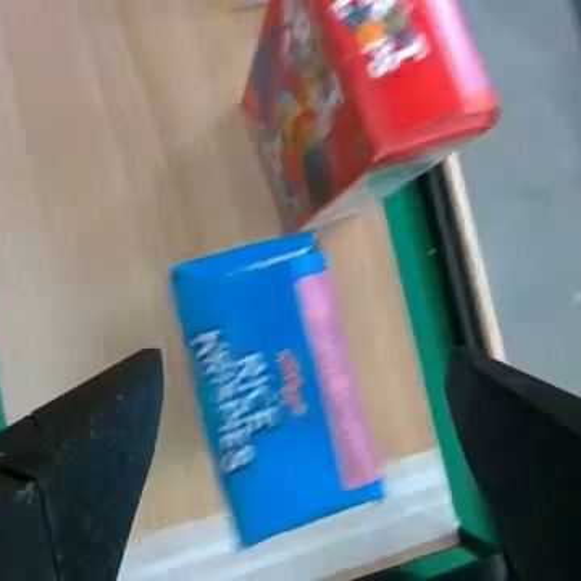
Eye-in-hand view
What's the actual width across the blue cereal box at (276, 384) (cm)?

4.0 cm

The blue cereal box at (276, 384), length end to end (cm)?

7.0 cm

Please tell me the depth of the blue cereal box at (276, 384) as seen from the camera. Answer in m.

0.132 m

